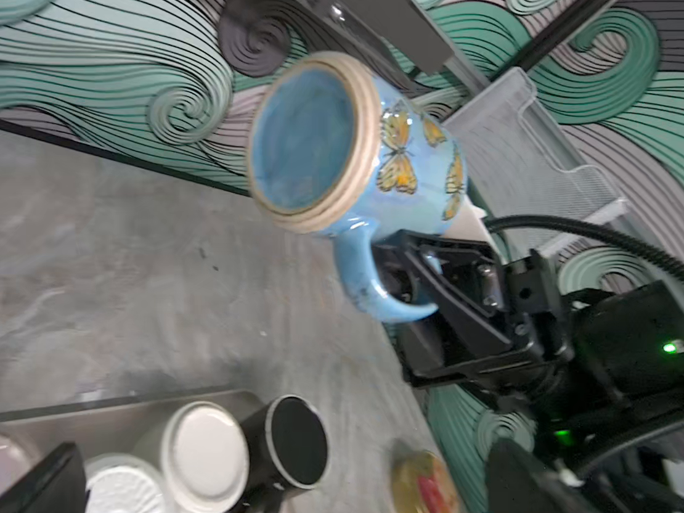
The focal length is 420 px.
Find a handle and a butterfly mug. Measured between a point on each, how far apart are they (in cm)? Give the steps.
Handle: at (368, 293), depth ~ 20.4 cm
Butterfly mug: at (355, 168), depth ~ 18.7 cm
Offset in the image plane ~ 5.6 cm
Depth offset = 20.4 - 18.7 = 1.7 cm
Distance = sqrt(offset in the image plane**2 + depth offset**2) = sqrt(5.6**2 + 1.7**2) = 5.9 cm
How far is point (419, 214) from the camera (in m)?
0.226
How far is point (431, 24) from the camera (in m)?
0.439
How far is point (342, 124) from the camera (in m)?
0.199
